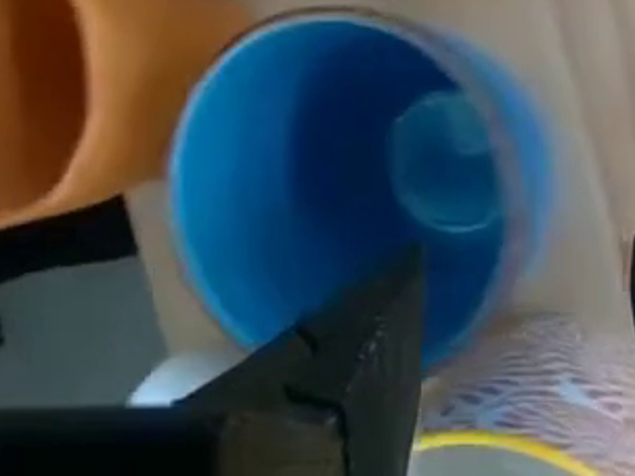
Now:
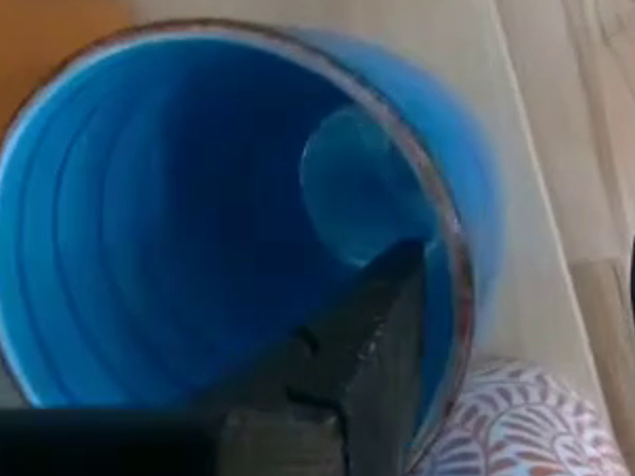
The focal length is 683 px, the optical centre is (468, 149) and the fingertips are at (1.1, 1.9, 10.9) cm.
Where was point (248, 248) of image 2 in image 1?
[347, 204]
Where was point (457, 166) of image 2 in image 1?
[525, 146]
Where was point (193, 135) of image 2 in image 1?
[314, 107]
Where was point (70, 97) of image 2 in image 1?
[237, 68]
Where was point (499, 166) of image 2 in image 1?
[555, 146]
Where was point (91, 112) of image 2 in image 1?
[248, 82]
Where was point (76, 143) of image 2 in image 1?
[235, 107]
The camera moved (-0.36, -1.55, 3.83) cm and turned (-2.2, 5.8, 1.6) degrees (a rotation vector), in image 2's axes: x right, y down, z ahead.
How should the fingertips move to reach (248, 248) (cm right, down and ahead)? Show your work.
Match in image 1: (347, 204)
Lens distortion: small
Corrected for the turn = (347, 204) rotated by (2.2, -5.8, -1.6) degrees = (276, 183)
Shift in y = 183 − 248 = -65 px
Pixels from centre = 183 − 149 = 34 px
Depth = (focal length × move down − pixels from centre × move ahead) / shift = (683 × (-1.55) − 34 × 3.83) / (-65) = (-1058.65 − 130.22) / (-65) = -1188.87 / (-65) = 18.3 cm
Right of the camera = (x − centre x) × depth / focal length = (248 − 468) × 18.3 / 683 = -5.9 cm
Down from the camera = (y − centre y) × depth / focal length = (248 − 149) × 18.3 / 683 = 2.7 cm
From the fingertips = (right, down, depth) − fingertips = (-5.9, 2.7, 18.3) − (1.1, 1.9, 10.9) = (-7.0, 0.8, 7.4) cm
Between the fingers? no
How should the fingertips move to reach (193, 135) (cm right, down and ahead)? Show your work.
Match in image 1: (314, 107)
Lens distortion: small
Corrected for the turn = (314, 107) rotated by (2.2, -5.8, -1.6) degrees = (237, 84)
Shift in y = 84 − 135 = -51 px
Pixels from centre = 84 − 149 = -65 px
Depth = (focal length × move down − pixels from centre × move ahead) / shift = (683 × (-1.55) − (-65) × 3.83) / (-51) = (-1058.65 − (-248.95)) / (-51) = -809.7 / (-51) = 15.9 cm
Right of the camera = (x − centre x) × depth / focal length = (193 − 468) × 15.9 / 683 = -6.4 cm
Down from the camera = (y − centre y) × depth / focal length = (135 − 149) × 15.9 / 683 = -0.3 cm
From the fingertips = (right, down, depth) − fingertips = (-6.4, -0.3, 15.9) − (1.1, 1.9, 10.9) = (-7.5, -2.2, 5.0) cm
Between the fingers? no
